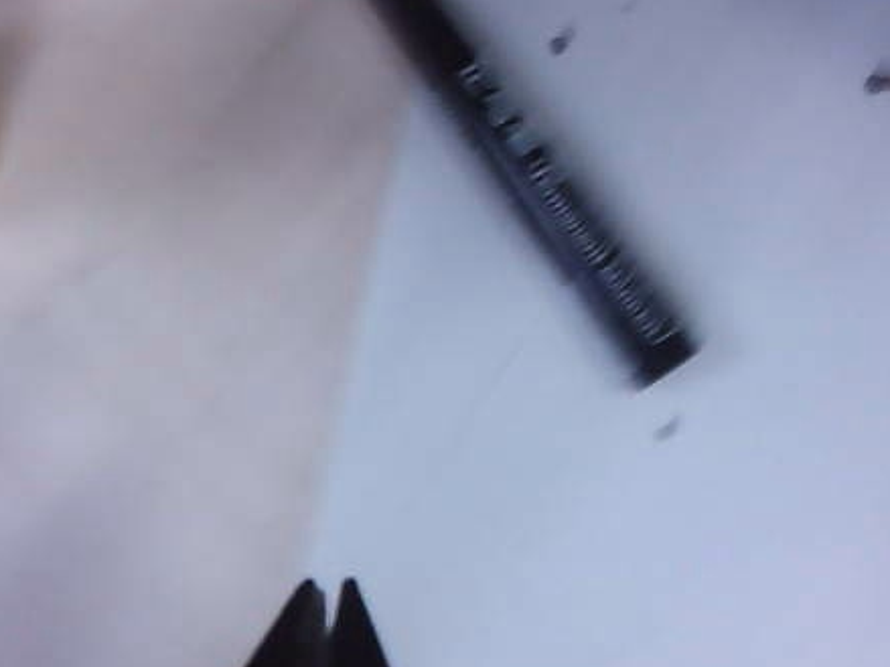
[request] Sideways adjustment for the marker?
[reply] 3.2 cm to the right
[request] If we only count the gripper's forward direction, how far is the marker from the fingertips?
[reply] 14.8 cm
